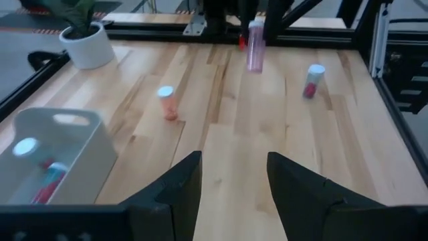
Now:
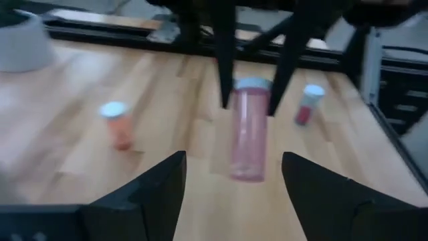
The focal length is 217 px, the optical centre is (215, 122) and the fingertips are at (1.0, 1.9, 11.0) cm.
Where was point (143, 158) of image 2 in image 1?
[185, 126]
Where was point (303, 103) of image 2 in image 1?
[309, 80]
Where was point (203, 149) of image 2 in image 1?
[229, 118]
